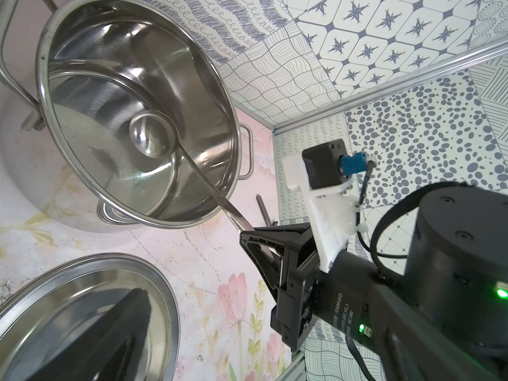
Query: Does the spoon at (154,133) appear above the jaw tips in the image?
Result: Yes.
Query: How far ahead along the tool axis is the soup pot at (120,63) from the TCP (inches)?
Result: Around 13.5 inches to go.
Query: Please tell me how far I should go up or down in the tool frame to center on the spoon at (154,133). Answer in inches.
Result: Move the gripper 1.0 inches down.
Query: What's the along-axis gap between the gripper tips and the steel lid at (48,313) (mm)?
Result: 110 millimetres.
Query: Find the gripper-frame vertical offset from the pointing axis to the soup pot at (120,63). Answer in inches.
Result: The gripper should go 2.4 inches up.
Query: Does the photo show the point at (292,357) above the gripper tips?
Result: No.
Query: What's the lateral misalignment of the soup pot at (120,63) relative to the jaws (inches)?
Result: 8.8 inches left.
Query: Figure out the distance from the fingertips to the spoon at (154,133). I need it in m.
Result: The gap is 0.314 metres.
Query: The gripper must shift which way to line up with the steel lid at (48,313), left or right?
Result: Left, no doubt.
